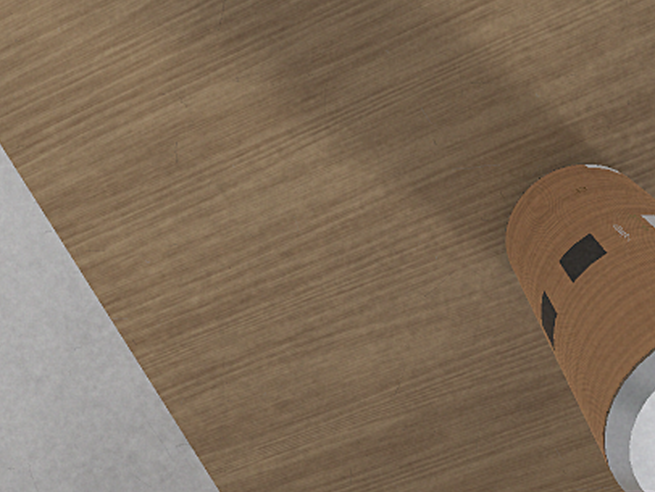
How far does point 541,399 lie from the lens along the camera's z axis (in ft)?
0.984

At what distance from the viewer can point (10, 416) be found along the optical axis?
0.316 m

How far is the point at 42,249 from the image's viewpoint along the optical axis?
0.288 meters

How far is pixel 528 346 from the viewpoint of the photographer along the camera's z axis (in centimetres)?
29.2

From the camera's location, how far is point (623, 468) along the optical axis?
0.506 feet

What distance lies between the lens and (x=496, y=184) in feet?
0.885

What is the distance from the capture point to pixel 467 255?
0.918 feet

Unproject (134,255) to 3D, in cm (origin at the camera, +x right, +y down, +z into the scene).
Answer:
(-7.5, 0.4, 28.7)

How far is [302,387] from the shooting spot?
304mm

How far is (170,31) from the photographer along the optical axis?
25.8 centimetres
